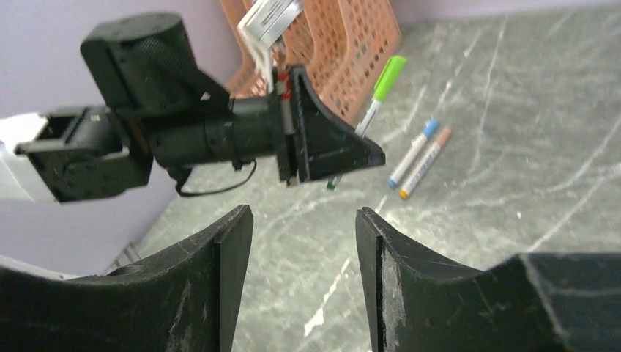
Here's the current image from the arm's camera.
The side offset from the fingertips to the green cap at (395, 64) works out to 7.3 cm right.
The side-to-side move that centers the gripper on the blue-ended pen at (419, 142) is 15.7 cm right.
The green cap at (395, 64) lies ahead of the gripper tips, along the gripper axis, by 16.6 cm.
